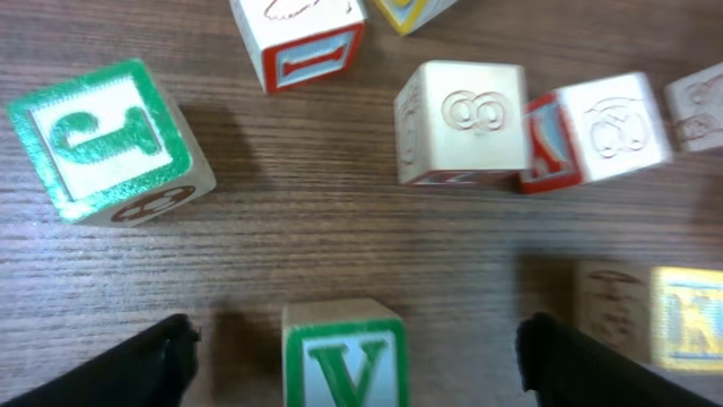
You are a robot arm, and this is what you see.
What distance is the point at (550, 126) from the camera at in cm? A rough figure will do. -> 10 centimeters.
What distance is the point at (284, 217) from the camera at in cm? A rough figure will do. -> 11 centimeters.
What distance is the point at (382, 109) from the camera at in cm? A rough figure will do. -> 12 centimeters.
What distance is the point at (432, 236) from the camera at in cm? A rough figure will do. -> 12 centimeters.
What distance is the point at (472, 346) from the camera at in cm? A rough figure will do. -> 12 centimeters.
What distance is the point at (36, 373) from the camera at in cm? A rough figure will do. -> 10 centimeters.
